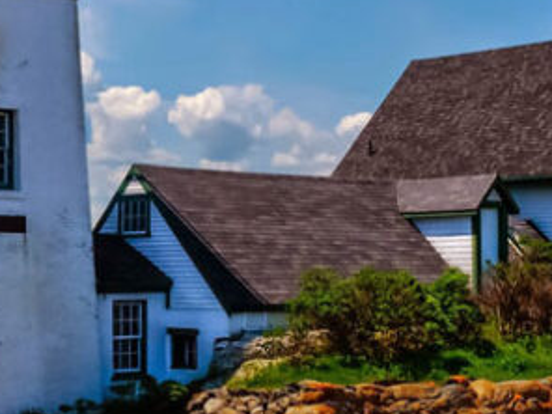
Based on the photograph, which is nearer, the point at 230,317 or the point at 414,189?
the point at 230,317

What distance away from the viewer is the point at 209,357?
69.1 ft

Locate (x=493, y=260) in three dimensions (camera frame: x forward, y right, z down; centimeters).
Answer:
(2586, 392, 95)

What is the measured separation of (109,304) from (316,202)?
5758 mm

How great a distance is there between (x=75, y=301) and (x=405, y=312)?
4789mm

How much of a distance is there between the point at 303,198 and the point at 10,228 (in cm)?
720

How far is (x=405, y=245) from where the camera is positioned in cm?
2524

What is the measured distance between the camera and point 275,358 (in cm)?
2046

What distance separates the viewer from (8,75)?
1961 cm

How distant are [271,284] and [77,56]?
15.1ft

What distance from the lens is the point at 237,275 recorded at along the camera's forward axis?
21.5 meters

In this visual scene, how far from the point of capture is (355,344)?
67.2 ft

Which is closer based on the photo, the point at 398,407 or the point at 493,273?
the point at 398,407

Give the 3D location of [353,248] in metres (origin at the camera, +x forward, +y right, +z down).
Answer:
(24.21, 1.31, 0.71)

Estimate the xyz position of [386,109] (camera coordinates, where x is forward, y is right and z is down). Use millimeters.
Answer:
(34201, 2686, -2389)

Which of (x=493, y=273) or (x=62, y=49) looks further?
(x=493, y=273)

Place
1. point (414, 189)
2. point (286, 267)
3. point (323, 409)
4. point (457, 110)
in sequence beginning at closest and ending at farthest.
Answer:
1. point (323, 409)
2. point (286, 267)
3. point (414, 189)
4. point (457, 110)

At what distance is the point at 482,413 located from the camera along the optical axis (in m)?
19.4

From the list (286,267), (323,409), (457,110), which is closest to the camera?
(323,409)

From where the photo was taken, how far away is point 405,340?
2053 cm

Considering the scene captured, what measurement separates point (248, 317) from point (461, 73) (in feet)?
47.5

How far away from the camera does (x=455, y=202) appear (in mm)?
25558

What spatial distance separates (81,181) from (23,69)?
189 cm
